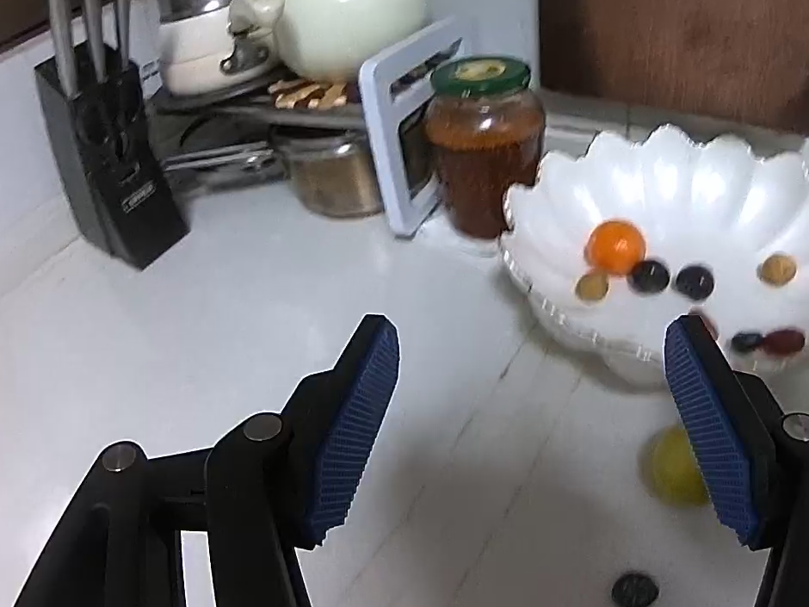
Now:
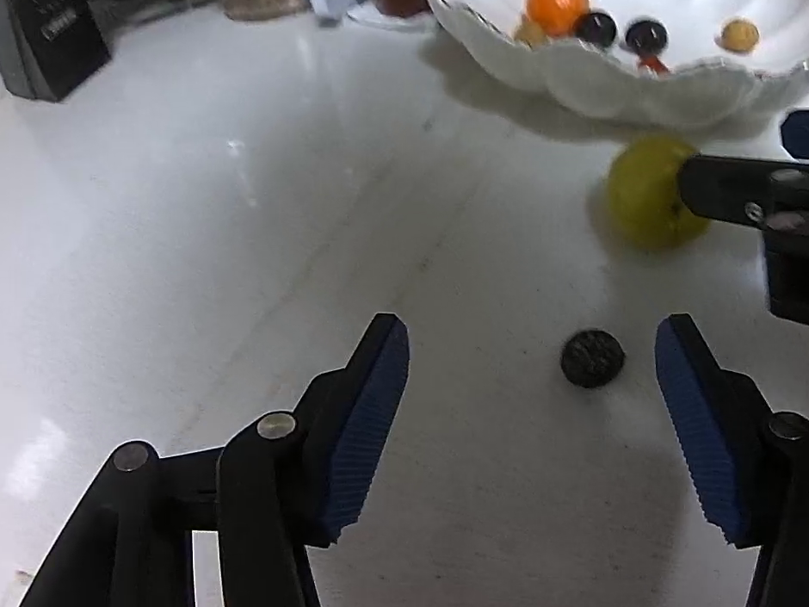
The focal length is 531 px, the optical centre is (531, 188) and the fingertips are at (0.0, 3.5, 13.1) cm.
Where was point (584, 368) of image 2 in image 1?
[629, 601]
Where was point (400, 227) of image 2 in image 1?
[486, 474]
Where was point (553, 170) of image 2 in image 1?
[612, 423]
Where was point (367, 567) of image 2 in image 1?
out of view
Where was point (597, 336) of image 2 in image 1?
[640, 580]
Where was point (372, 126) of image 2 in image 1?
[455, 368]
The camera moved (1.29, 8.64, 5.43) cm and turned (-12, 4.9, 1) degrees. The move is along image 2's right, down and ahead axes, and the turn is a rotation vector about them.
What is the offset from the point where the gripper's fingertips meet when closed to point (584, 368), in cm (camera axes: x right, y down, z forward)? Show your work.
Same point in image 1: (629, 601)
Lens distortion: too large to triangulate
Depth by eye ≈ 17.5 cm
Right of the camera ≈ 1.9 cm
Down from the camera ≈ 6.2 cm
Offset = (right, down, depth) − fingertips = (1.9, 6.2, 17.5) − (0.0, 3.5, 13.1) = (1.9, 2.7, 4.4) cm
Is that point where the fingertips would close? no
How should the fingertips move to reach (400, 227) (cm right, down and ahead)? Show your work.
Same point in image 1: (486, 474)
Lens distortion: too large to triangulate
Depth by eye ≈ 24.1 cm
Right of the camera ≈ -6.1 cm
Down from the camera ≈ 1.8 cm
Offset = (right, down, depth) − fingertips = (-6.1, 1.8, 24.1) − (0.0, 3.5, 13.1) = (-6.1, -1.7, 11.0) cm
Is that point where the fingertips would close? no
